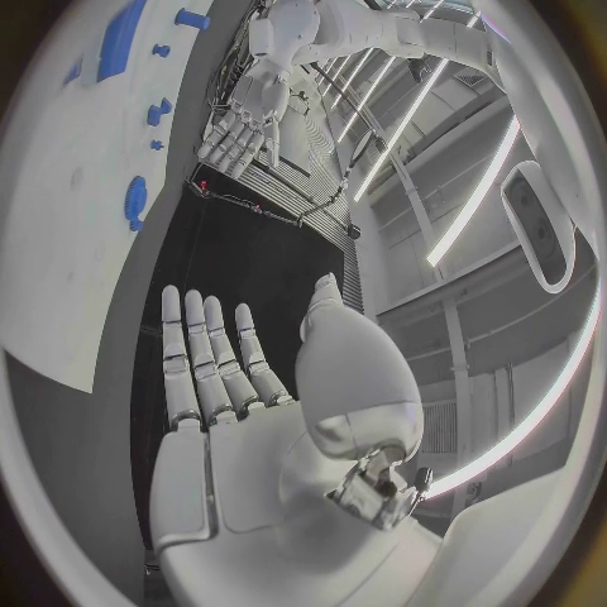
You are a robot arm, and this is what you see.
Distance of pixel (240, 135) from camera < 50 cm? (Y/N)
Y
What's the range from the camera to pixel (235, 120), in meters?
Pixel (235, 120) sits about 0.225 m away.
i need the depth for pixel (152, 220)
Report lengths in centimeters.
That's 34.9 cm.
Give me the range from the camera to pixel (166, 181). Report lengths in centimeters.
Roughly 35.7 cm.
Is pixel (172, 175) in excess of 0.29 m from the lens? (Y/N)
Y
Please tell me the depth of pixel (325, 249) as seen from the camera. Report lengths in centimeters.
About 139.6 cm.
